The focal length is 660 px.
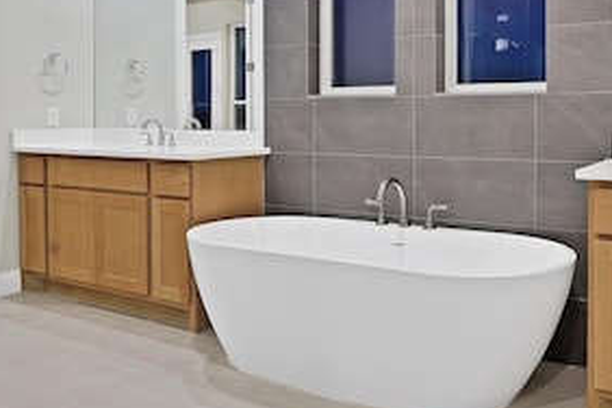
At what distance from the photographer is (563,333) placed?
8.97 feet

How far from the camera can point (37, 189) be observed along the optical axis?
13.2ft

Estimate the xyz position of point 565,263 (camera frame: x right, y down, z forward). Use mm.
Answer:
(861, 196, 2145)

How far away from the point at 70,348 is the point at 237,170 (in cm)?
108

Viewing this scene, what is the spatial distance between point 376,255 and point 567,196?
0.88 m

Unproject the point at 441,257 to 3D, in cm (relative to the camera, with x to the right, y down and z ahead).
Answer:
(59, 22, 284)

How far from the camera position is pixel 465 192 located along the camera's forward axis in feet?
9.72

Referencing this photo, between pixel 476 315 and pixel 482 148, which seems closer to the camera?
pixel 476 315

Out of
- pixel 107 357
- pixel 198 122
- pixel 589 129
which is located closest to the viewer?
pixel 589 129

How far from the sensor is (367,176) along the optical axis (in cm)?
326

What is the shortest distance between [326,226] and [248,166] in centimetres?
61

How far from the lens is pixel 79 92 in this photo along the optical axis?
4.34 metres

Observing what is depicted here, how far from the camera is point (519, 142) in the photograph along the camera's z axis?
278cm

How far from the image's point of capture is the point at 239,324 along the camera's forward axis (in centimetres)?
268

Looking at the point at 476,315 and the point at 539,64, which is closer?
the point at 476,315

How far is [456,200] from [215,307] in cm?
114

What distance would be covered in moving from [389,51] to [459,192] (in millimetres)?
835

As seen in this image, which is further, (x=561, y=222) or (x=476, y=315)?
(x=561, y=222)

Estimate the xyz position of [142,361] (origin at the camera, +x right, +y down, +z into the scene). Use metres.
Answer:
(-0.66, 0.64, 2.99)

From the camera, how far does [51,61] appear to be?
4.16m

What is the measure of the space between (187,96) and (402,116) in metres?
1.44

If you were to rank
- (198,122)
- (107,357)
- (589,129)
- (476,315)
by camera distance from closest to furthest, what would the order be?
(476,315), (589,129), (107,357), (198,122)

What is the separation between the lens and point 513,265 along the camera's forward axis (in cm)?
259
